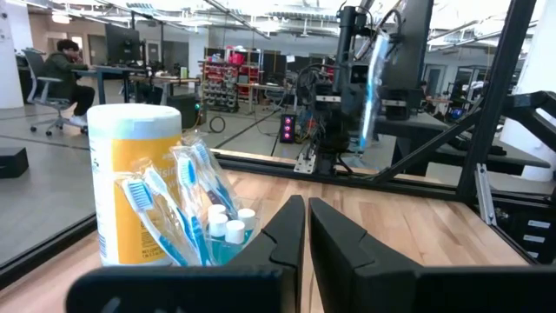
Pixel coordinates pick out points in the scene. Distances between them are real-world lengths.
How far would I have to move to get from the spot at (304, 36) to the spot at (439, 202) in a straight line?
From the spot at (304, 36) to the spot at (439, 202) it is 175.4 inches.
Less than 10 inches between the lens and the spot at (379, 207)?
No
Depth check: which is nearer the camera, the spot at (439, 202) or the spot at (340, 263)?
When the spot at (439, 202) and the spot at (340, 263) are compared by distance to the camera, the closer is the spot at (340, 263).
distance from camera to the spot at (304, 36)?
The spot at (304, 36) sits 180.5 inches from the camera.
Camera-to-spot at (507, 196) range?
The camera is separated from the spot at (507, 196) by 26.2 inches.
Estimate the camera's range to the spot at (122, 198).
The depth of the spot at (122, 198) is 13.5 inches.
